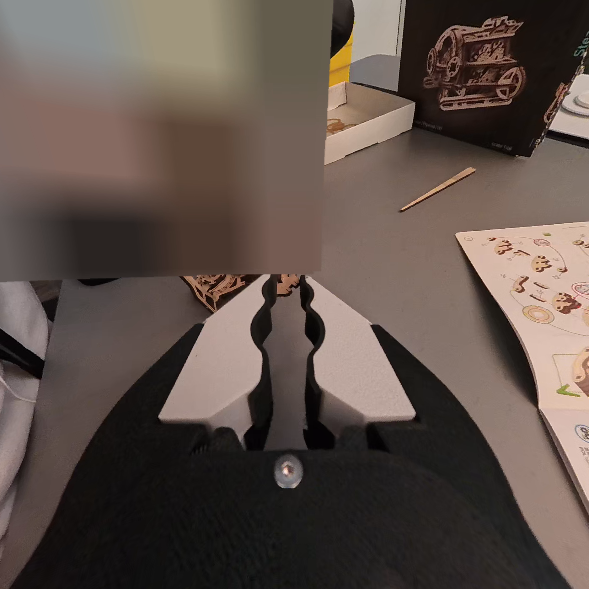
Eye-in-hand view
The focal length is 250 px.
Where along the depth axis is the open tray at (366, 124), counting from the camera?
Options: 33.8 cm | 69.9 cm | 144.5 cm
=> 33.8 cm
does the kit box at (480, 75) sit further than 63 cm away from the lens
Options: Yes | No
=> No
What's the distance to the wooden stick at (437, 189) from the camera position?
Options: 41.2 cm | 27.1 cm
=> 27.1 cm
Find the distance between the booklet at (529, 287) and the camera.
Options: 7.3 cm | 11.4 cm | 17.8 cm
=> 17.8 cm
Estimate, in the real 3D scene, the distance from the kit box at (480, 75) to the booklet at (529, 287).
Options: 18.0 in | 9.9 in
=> 9.9 in
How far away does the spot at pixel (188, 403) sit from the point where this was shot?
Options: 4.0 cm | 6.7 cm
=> 6.7 cm
